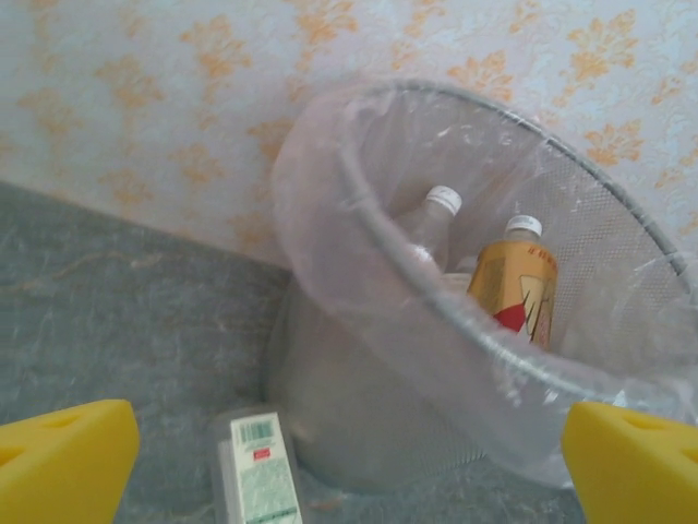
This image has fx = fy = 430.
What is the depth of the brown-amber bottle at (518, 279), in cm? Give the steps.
Physical size ≈ 6.3 cm
Edge pixels: (473, 274), (555, 284)
Size in the image = √((555 - 473)² + (284 - 274)²) = 83 px
Distance = focal length × physical size / size in the image = 430 × 6.3 / 83 = 32.6 cm
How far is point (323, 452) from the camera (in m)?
0.356
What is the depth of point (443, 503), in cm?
41.6
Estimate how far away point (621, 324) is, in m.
0.303
